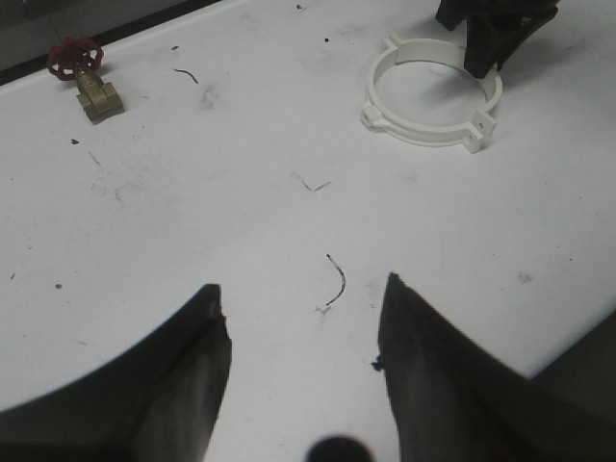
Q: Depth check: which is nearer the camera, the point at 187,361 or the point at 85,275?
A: Of the point at 187,361 and the point at 85,275, the lower depth value goes to the point at 187,361.
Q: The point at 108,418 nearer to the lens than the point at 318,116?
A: Yes
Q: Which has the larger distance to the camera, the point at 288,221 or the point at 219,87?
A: In terms of distance to the camera, between the point at 288,221 and the point at 219,87 the larger belongs to the point at 219,87.
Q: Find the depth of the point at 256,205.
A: Measured from the camera, the point at 256,205 is 39.5 cm away.
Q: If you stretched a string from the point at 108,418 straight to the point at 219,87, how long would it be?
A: The estimated distance from the point at 219,87 to the point at 108,418 is 43.7 cm.
